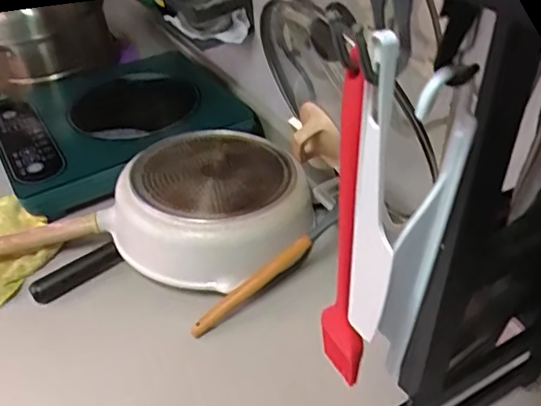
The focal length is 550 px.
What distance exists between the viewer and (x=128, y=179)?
2.430 feet

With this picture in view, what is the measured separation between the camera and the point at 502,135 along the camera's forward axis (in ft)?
0.99

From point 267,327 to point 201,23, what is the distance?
0.51 meters

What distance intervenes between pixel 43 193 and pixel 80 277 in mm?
160

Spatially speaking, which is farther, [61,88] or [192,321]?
[61,88]

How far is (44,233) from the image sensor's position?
0.76 m

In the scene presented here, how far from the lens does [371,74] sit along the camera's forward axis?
7.55 inches

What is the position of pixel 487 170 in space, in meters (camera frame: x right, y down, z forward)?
(0.123, -0.018, 0.313)

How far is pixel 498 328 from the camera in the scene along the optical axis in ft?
1.82

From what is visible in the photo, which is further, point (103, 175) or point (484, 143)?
point (103, 175)

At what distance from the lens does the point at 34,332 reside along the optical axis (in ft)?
2.33

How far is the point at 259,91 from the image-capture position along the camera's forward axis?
1097mm

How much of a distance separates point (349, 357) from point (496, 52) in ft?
0.57

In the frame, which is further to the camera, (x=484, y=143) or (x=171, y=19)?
(x=171, y=19)

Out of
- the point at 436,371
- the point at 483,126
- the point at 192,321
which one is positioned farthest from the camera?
the point at 192,321

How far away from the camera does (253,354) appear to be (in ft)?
2.32

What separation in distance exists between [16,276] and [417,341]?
0.56m

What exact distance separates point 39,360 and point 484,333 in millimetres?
535

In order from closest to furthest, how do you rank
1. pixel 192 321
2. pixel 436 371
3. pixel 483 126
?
pixel 483 126 < pixel 436 371 < pixel 192 321

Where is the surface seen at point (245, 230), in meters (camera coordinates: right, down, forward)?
(-0.031, 0.033, 0.684)

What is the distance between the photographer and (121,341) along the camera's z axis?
27.61 inches

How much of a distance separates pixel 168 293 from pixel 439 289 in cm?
42.2

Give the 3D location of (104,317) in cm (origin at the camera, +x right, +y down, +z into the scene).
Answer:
(-21.2, 14.6, 70.6)
